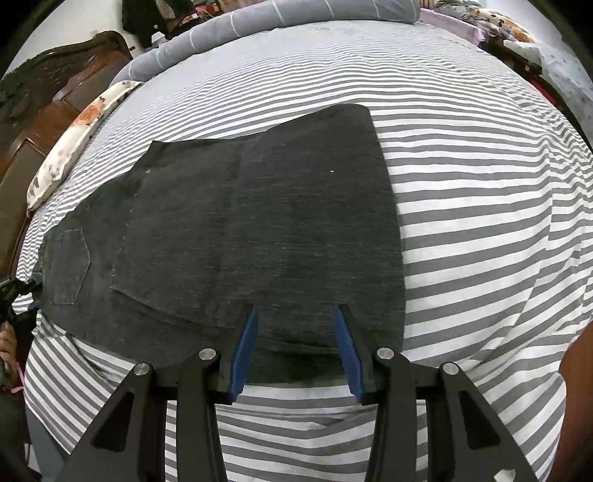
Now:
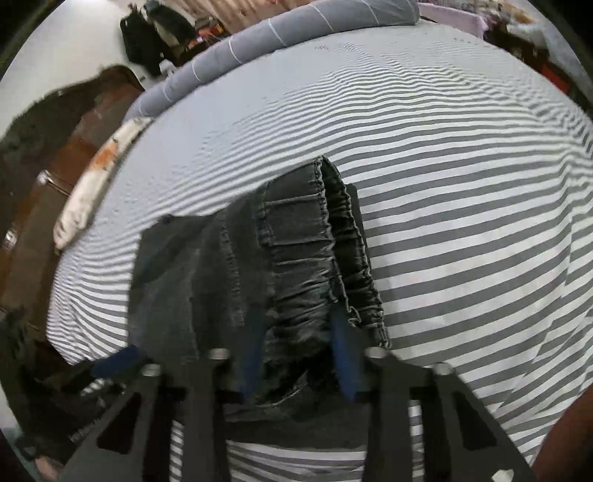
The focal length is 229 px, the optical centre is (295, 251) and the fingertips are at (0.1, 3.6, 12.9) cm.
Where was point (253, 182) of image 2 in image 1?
[256, 124]
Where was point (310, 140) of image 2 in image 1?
[312, 93]
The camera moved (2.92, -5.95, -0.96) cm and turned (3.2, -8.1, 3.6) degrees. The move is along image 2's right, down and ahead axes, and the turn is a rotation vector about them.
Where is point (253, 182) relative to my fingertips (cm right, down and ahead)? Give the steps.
Same point in image 1: (256, 124)
Lens distortion: too large to triangulate
Depth ≈ 27.4 cm
Right of the camera ≈ -5.3 cm
Down from the camera ≈ -8.6 cm
From the fingertips = (right, down, depth) − fingertips = (-5.3, -8.6, 27.4) − (0.1, 3.6, 12.9) = (-5.4, -12.2, 14.5) cm
Between the fingers? no
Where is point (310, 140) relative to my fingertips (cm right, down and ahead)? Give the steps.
Same point in image 1: (312, 93)
Lens distortion: too large to triangulate
Depth ≈ 27.7 cm
Right of the camera ≈ 1.9 cm
Down from the camera ≈ -14.7 cm
From the fingertips = (right, down, depth) − fingertips = (1.9, -14.7, 27.7) − (0.1, 3.6, 12.9) = (1.8, -18.3, 14.8) cm
Between the fingers? no
